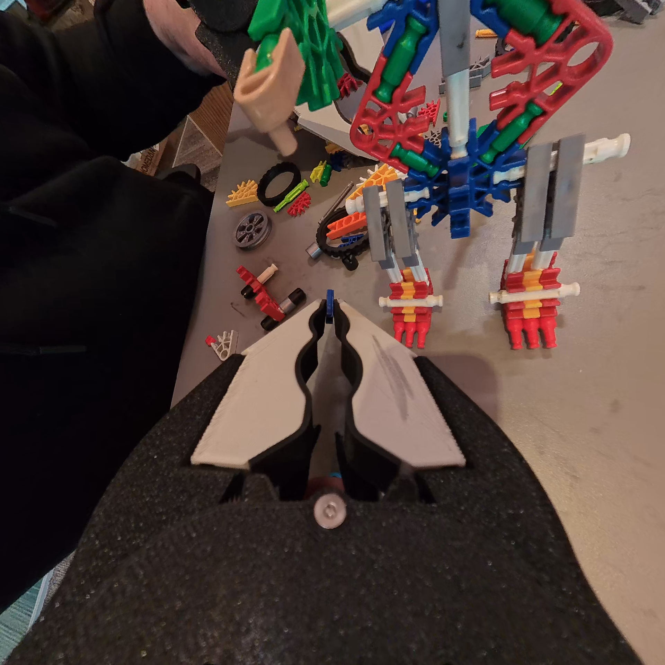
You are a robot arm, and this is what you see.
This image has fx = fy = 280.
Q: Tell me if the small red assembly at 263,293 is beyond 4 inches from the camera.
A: Yes.
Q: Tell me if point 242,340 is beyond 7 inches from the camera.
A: Yes.
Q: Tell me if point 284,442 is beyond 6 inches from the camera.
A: No.
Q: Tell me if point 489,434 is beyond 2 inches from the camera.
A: Yes.
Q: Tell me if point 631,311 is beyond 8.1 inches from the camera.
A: No.
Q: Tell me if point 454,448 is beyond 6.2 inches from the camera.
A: No.
